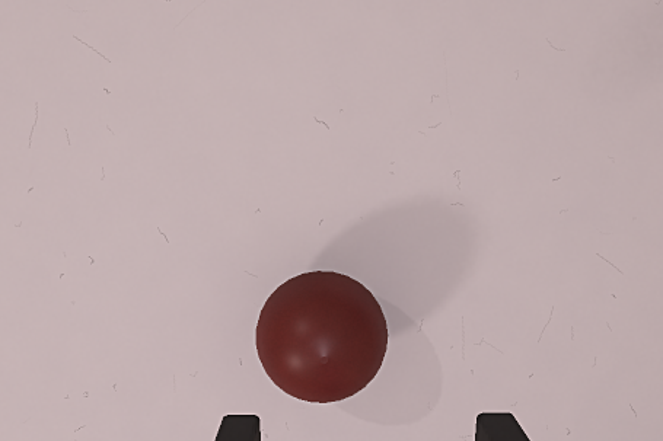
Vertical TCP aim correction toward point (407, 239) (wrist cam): up
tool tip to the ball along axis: 8 centimeters
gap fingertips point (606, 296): 19 centimeters
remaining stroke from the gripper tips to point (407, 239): 13 centimeters
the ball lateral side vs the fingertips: left
